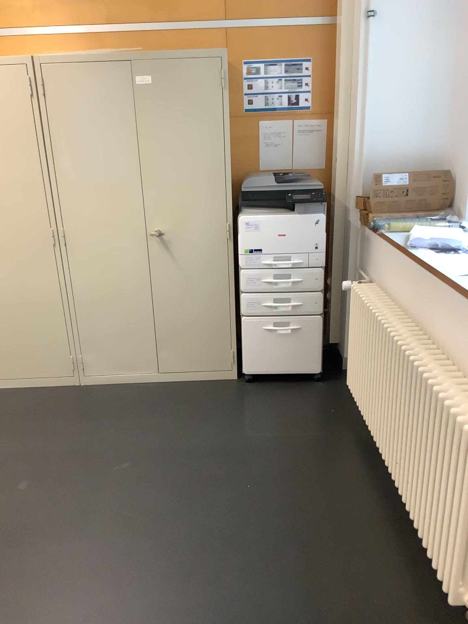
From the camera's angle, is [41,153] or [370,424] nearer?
[370,424]

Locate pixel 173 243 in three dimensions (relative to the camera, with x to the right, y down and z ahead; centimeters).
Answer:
(-35, -36, 302)

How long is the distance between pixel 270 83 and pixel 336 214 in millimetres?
907

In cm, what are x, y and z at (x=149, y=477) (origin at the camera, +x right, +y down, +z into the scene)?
(-39, 79, 238)

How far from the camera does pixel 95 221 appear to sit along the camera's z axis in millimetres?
2973

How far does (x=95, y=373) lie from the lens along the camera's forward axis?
10.8ft

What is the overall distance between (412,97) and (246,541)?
2.43 meters

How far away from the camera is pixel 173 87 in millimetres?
2742

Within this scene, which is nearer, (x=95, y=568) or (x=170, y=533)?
(x=95, y=568)

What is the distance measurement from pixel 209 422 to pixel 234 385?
1.42 ft

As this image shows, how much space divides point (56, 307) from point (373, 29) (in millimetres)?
2377

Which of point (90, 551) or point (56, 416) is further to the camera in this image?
point (56, 416)

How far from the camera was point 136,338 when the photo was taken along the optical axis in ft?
10.6

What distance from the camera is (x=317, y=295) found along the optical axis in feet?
9.99

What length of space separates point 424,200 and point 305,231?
0.67 metres

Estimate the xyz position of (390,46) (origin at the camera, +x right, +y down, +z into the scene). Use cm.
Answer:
(85, -140, 280)

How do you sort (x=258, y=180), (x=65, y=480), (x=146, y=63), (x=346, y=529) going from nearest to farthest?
(x=346, y=529)
(x=65, y=480)
(x=146, y=63)
(x=258, y=180)

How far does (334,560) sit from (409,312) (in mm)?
1082

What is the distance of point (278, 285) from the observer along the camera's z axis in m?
3.04

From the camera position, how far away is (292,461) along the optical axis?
247 centimetres

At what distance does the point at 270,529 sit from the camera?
204 cm

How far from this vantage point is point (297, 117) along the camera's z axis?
3264 millimetres

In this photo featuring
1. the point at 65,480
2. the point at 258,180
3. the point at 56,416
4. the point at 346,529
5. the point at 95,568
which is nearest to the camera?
the point at 95,568
